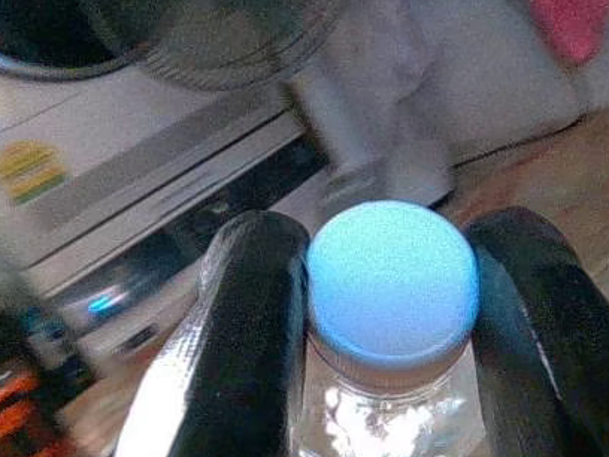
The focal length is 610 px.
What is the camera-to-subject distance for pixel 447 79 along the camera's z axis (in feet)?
3.108

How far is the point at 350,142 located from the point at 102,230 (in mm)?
386

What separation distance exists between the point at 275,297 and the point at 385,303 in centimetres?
2.0

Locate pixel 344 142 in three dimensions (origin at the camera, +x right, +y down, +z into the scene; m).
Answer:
(0.056, -0.120, 0.838)

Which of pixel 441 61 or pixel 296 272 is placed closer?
pixel 296 272

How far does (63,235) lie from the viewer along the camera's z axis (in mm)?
889

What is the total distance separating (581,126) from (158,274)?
2.130 feet

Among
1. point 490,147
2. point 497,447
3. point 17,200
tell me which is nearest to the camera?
point 497,447

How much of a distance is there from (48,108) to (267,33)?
1.207 ft

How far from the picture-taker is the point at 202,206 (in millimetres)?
954

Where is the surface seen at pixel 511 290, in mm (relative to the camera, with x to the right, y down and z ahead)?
(26, 8, 75)

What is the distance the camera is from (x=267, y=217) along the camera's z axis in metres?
0.091

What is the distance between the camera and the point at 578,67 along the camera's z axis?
2.682 feet

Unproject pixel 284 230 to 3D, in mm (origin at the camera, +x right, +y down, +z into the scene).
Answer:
(-3, 0, 89)

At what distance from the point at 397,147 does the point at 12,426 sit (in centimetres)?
57.9

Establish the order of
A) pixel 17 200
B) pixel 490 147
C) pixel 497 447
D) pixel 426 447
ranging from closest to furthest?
pixel 497 447 → pixel 426 447 → pixel 17 200 → pixel 490 147

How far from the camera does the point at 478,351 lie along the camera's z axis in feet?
0.295

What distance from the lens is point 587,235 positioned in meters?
0.507

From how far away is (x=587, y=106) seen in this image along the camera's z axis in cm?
84.0

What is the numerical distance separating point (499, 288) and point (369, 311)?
19 millimetres

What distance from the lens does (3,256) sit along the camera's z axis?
0.895 m

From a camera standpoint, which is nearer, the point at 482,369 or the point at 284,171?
the point at 482,369
